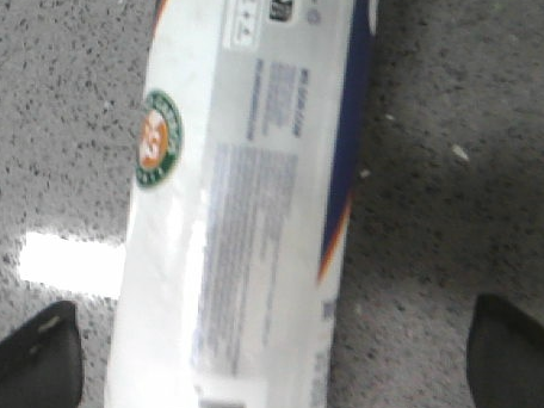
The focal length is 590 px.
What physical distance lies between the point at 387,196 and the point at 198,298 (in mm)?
97

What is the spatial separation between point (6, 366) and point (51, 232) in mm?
165

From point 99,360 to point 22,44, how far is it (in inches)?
5.35

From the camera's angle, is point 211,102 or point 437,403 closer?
point 211,102

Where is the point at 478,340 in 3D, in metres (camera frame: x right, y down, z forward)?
(0.038, 0.025, 0.110)

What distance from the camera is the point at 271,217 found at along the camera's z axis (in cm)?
17.1

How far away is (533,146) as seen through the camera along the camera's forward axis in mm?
227

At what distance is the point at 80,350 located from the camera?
0.11 meters

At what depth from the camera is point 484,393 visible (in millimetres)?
105

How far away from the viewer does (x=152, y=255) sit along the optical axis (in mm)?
178

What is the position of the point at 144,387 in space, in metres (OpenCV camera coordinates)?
(-0.038, 0.055, 0.179)

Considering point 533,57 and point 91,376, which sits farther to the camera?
point 533,57

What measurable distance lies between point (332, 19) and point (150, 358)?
11.4cm

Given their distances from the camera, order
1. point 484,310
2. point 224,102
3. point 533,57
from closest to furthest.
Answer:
point 484,310 → point 224,102 → point 533,57

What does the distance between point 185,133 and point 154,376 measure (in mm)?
73

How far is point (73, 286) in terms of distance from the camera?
0.25m

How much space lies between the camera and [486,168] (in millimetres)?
230

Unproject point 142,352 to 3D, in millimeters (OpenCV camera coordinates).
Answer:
(-39, 45, 180)

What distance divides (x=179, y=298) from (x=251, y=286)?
0.02 metres

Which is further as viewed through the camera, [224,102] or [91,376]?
[224,102]

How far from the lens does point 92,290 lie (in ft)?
0.81

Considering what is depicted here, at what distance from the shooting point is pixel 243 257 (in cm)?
17.1

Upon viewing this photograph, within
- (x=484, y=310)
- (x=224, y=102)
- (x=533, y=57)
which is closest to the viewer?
(x=484, y=310)
